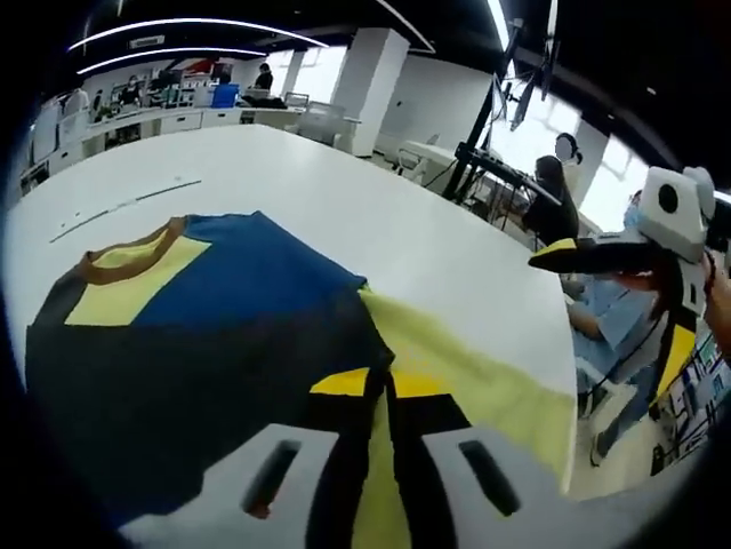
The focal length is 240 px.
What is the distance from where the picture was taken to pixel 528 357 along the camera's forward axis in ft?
0.63

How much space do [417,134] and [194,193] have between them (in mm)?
4905

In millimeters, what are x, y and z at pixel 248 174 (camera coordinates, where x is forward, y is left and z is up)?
(339, 214, 158)

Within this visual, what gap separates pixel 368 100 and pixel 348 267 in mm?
4299

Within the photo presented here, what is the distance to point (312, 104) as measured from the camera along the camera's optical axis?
226.2 centimetres

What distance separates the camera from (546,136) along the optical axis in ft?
9.77

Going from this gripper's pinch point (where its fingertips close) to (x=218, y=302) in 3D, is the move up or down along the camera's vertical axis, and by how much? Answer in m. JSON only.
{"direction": "up", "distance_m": 0.027}

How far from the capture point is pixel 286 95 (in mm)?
3333

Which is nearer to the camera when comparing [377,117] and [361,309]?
[361,309]

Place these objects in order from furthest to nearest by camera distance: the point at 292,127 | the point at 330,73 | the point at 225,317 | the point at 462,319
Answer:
the point at 330,73, the point at 292,127, the point at 462,319, the point at 225,317

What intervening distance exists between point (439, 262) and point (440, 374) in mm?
154

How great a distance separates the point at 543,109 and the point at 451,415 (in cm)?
490.3

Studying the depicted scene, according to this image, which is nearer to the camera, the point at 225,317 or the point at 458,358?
the point at 225,317

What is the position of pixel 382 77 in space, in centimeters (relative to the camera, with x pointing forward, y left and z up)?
(323.4, -9.3, 334.4)

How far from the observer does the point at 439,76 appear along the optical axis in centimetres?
353.2

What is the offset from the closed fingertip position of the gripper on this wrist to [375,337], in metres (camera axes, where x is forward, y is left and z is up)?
(0.036, -0.002, 0.004)

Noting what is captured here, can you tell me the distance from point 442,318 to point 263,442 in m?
0.18

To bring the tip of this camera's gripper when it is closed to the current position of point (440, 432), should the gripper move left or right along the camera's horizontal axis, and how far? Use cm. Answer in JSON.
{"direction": "right", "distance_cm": 2.2}

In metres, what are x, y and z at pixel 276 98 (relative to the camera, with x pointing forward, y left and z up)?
(1.983, 1.087, 1.853)

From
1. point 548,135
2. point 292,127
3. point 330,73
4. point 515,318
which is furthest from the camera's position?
point 330,73

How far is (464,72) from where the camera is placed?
3.27 meters

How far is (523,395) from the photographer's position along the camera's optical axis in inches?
5.96

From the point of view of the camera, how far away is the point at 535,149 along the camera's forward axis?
3173 mm

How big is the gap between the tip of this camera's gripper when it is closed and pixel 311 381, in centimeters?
3.8

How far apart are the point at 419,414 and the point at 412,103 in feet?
17.34

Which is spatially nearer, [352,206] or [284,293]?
[284,293]

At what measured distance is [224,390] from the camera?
10.2 cm
